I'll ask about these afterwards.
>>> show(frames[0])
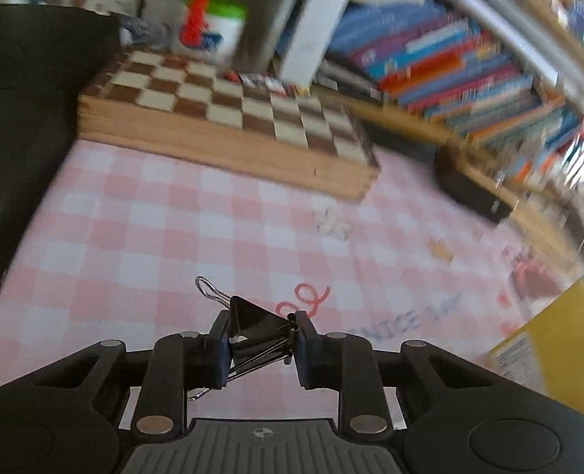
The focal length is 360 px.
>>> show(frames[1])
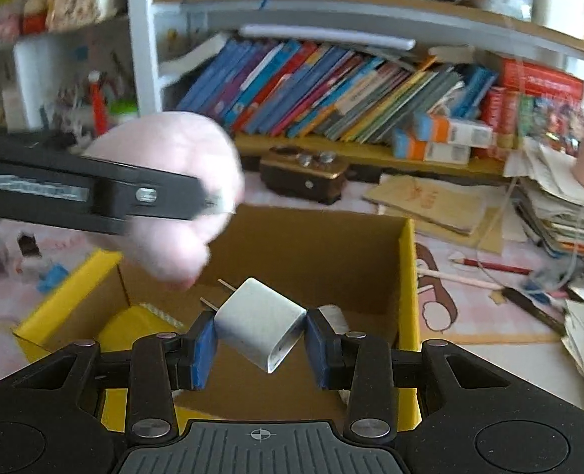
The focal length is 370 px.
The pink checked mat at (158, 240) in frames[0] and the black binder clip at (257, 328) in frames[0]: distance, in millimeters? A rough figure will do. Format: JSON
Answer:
{"answer_mm": 144}
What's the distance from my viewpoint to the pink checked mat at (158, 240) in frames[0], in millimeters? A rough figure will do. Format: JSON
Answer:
{"answer_mm": 242}
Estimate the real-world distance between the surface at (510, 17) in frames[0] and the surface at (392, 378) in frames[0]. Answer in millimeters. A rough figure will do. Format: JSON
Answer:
{"answer_mm": 687}
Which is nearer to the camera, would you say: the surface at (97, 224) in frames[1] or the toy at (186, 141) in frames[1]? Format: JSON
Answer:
{"answer": "surface at (97, 224) in frames[1]"}
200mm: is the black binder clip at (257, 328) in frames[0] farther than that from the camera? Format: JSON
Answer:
{"answer": false}
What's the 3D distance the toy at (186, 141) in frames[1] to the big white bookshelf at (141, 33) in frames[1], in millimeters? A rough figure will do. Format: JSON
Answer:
{"answer_mm": 550}
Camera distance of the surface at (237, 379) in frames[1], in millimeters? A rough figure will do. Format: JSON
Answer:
{"answer_mm": 302}
